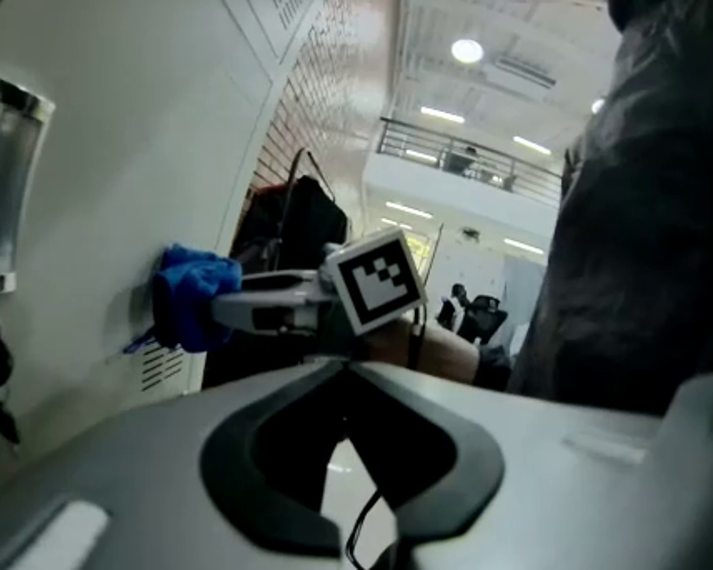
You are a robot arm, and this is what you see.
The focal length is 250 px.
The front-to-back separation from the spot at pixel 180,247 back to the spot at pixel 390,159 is 3885 mm.
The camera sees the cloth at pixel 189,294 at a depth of 181 mm.
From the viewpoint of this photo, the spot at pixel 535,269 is 3605 mm away.
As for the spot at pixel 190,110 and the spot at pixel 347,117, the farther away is the spot at pixel 347,117.
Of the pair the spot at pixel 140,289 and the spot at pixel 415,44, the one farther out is the spot at pixel 415,44.
